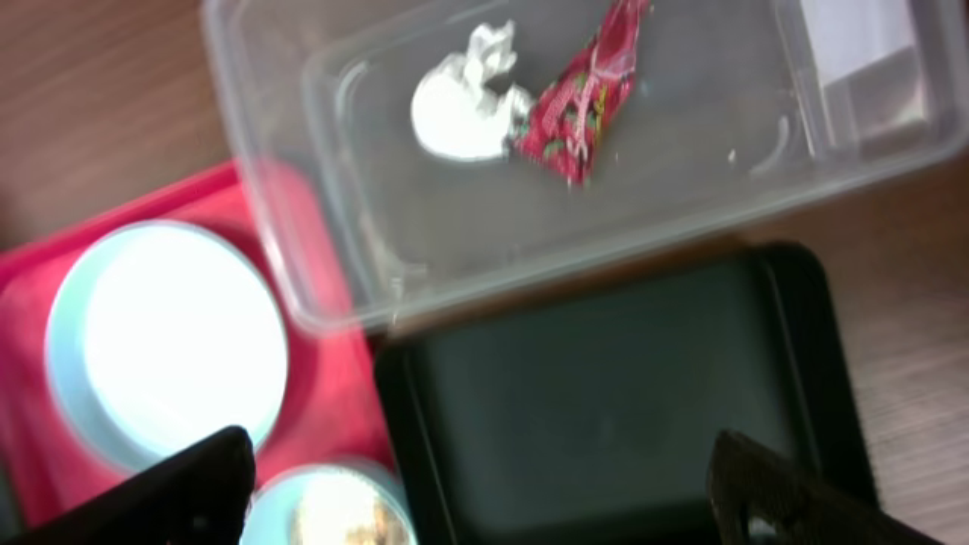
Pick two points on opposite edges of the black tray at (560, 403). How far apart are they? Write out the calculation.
Real size ≈ 28.1 cm
Edge pixels: (403, 474), (845, 370)
Size in the image = sqrt((845 - 403)^2 + (474 - 370)^2) = 454 px
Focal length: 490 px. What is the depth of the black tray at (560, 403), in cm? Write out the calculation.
Distance = focal length * real size / size in the image = 490 * 28.1 / 454 = 30.3 cm
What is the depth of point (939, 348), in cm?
30.0
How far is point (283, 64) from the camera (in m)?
0.292
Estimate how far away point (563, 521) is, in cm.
33.5
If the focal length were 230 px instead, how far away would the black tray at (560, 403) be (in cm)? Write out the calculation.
Distance = focal length * real size / size in the image = 230 * 28.1 / 454 = 14.2 cm
